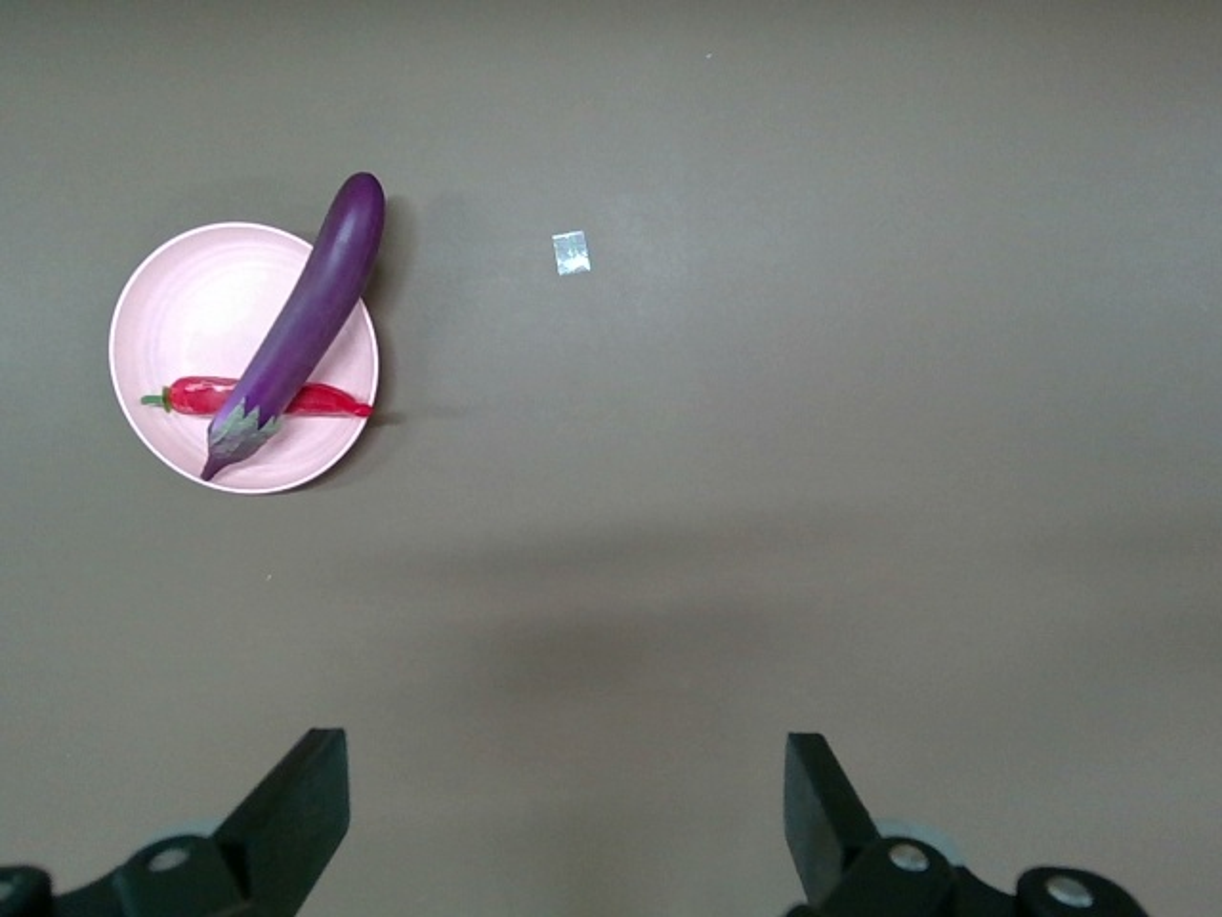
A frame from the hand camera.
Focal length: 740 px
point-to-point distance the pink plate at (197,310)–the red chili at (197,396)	7 cm
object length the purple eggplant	23 cm
